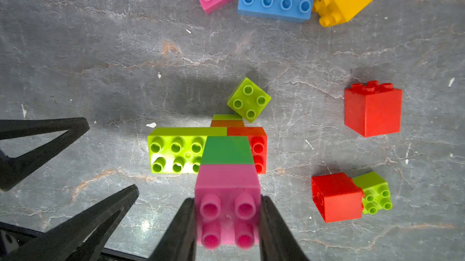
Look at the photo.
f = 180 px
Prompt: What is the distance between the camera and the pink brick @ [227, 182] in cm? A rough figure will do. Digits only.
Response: 9

